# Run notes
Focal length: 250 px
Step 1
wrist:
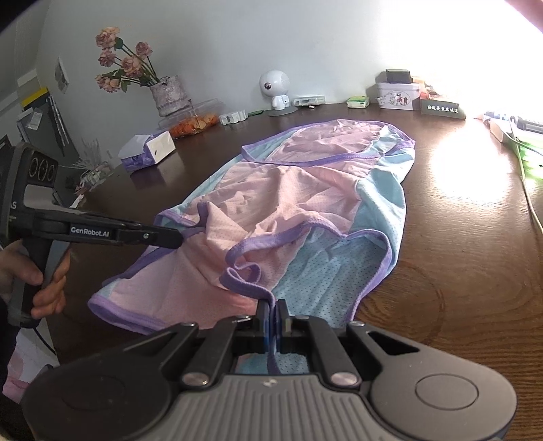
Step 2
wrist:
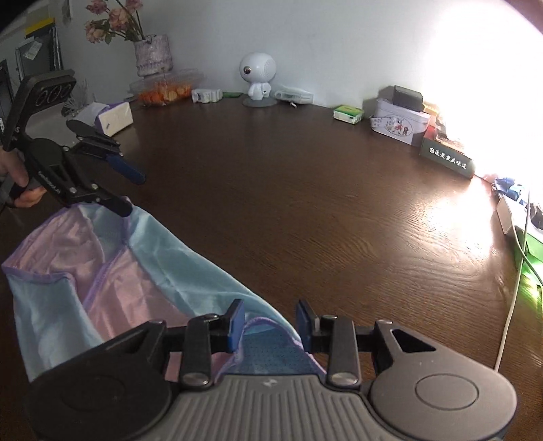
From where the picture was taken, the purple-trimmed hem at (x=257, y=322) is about 16.7 cm away.
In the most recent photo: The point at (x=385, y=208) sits 26.4 cm from the camera.
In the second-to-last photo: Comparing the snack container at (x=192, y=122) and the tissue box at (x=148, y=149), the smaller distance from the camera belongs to the tissue box.
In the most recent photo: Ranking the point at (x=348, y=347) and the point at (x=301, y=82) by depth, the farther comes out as the point at (x=301, y=82).
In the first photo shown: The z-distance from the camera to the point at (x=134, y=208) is 42.4 cm.
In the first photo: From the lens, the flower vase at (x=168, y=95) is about 81.2 cm away.
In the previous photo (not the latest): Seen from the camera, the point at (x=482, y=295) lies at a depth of 13.1 cm.
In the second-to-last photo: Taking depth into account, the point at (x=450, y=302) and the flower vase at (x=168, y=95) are 106.5 cm apart.
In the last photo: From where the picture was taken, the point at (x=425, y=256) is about 21.6 cm away.
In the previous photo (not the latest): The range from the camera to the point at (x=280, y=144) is 43.3 cm.
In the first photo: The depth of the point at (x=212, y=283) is 18.1 cm.
